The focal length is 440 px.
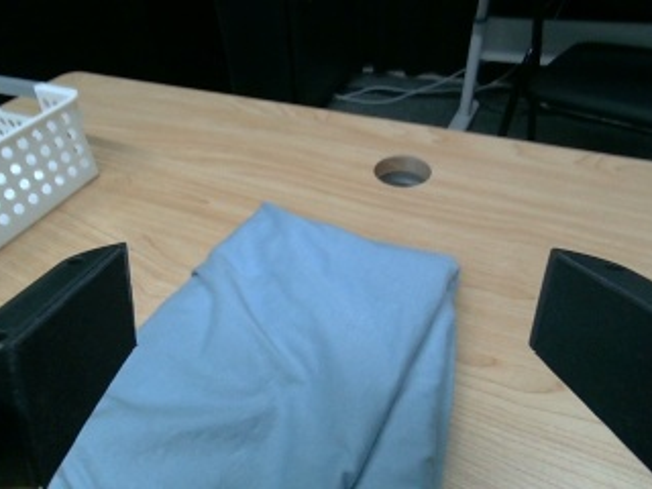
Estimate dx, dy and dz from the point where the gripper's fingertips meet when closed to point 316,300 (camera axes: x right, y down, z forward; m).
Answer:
(-0.004, 0.025, 0.137)

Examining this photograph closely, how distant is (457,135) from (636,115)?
0.814m

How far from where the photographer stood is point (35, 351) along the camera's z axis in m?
0.059

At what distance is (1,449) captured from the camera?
0.058 meters

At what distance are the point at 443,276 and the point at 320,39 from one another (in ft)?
5.293

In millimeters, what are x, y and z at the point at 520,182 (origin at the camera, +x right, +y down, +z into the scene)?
(162, -52, 385)

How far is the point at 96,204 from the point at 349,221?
230 mm

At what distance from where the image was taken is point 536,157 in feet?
1.348

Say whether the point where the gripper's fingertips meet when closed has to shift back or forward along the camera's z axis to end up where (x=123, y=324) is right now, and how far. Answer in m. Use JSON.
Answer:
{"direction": "back", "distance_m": 0.027}

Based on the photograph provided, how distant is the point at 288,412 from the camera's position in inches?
8.68

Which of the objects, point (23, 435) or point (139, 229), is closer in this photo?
point (23, 435)

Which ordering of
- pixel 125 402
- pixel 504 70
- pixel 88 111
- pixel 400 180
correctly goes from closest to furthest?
pixel 125 402 → pixel 400 180 → pixel 88 111 → pixel 504 70

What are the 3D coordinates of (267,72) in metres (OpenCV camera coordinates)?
(-0.209, -0.614, 1.564)

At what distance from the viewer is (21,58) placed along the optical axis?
1081 millimetres

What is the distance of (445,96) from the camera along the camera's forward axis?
1.997 metres

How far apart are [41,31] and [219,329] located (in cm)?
127.0

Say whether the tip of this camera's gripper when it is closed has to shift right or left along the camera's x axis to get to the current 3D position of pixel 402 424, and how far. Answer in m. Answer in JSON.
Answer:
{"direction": "right", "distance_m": 0.036}

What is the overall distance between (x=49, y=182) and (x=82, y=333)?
369 millimetres

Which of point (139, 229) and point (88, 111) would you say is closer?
point (139, 229)

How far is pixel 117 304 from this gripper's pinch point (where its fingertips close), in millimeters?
50

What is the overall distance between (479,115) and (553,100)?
0.732 m

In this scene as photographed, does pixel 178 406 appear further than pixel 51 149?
No

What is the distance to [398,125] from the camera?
0.468m

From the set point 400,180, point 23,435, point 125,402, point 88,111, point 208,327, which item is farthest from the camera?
point 88,111

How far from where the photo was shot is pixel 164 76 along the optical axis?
4.956 ft

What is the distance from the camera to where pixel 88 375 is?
7.3 centimetres

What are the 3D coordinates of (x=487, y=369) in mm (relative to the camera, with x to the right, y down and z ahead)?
(90, 71, 258)
